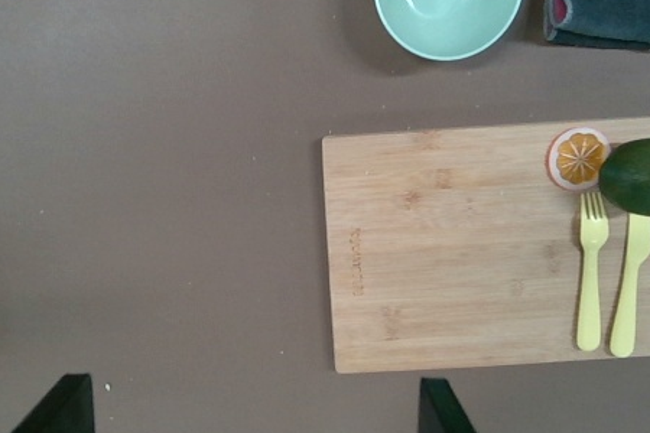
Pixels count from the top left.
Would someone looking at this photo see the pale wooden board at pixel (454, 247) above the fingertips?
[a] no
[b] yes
[b] yes
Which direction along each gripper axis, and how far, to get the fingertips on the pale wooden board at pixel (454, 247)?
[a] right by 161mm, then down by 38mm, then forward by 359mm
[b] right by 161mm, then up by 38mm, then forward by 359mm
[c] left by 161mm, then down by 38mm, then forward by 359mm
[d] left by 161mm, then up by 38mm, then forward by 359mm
[a] right by 161mm, then down by 38mm, then forward by 359mm
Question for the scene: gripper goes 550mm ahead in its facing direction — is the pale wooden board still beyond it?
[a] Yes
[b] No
[b] No
